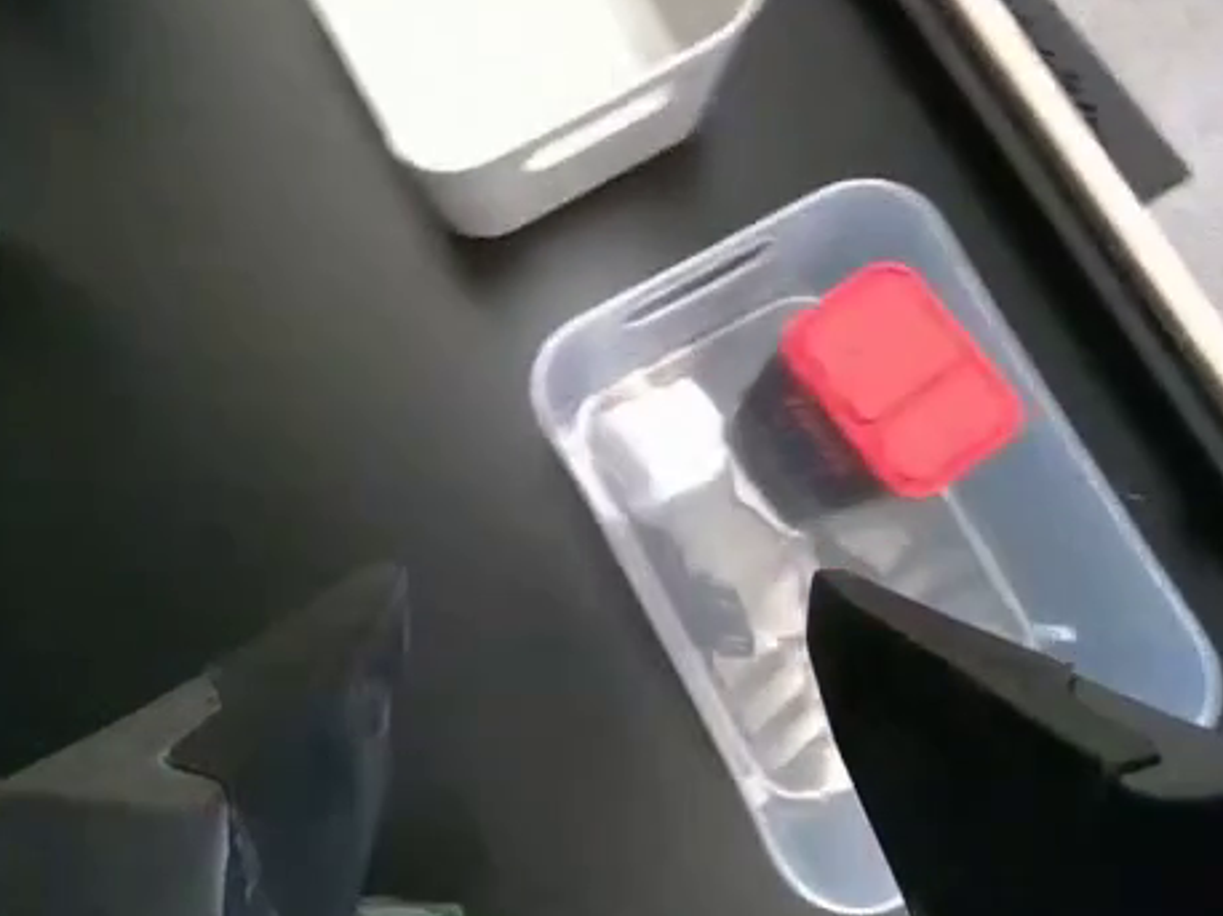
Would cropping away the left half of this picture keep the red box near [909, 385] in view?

yes

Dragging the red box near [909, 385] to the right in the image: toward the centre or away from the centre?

away from the centre

